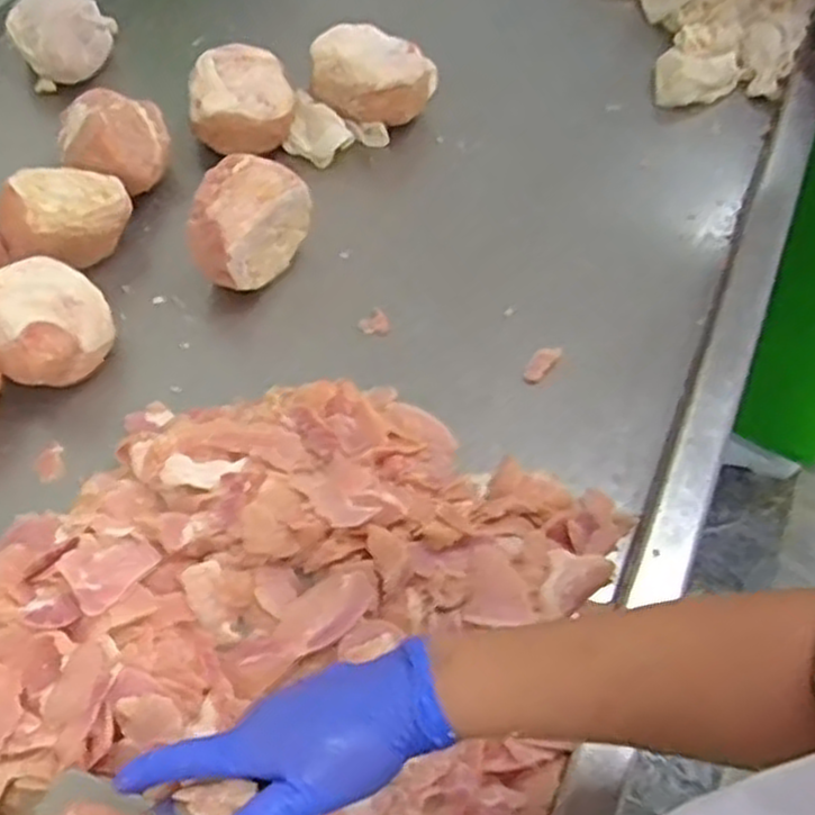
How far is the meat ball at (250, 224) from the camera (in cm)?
89.5
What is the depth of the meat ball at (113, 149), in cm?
99.1
